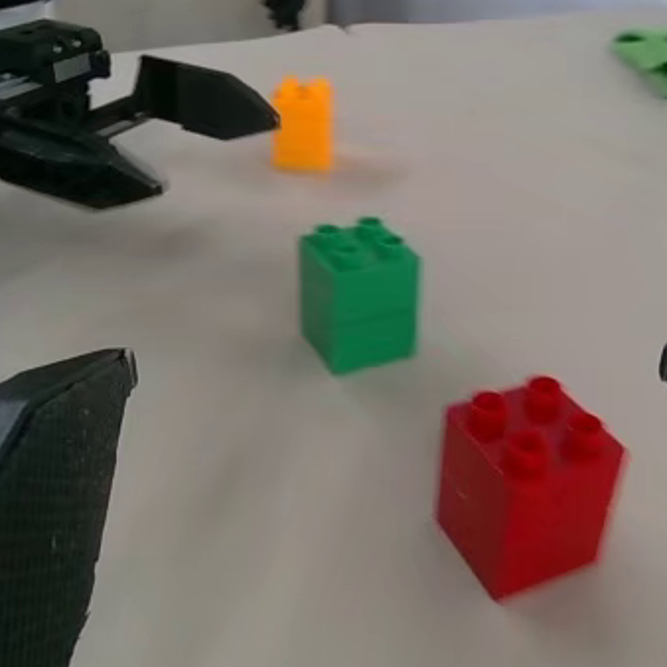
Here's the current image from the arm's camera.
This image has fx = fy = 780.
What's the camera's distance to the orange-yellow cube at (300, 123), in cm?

41.8 cm

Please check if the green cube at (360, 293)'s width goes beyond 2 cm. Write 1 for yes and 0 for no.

1

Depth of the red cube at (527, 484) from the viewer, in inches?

6.7 in

